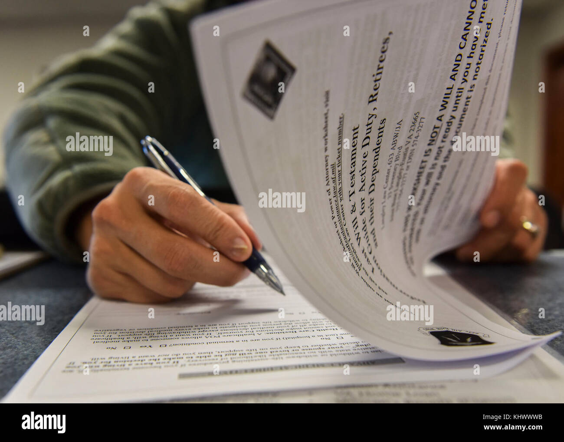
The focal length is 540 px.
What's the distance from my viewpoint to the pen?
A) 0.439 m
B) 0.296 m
B

